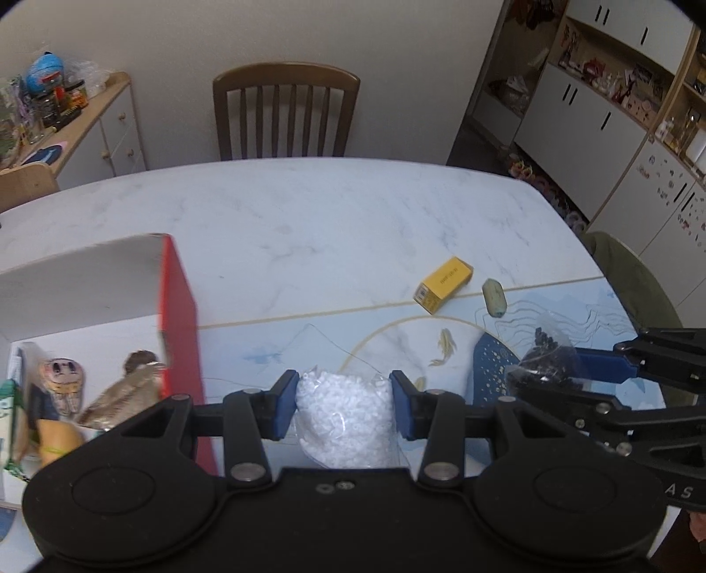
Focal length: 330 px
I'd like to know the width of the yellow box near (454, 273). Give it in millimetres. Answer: Probably around 33 mm.
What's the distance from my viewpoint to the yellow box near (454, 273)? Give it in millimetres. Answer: The camera is 364 mm from the yellow box near (454, 273).
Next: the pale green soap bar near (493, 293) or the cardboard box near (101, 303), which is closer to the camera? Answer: It looks like the cardboard box is nearer.
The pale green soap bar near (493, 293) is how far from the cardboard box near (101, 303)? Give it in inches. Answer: Best guess: 17.4 in.
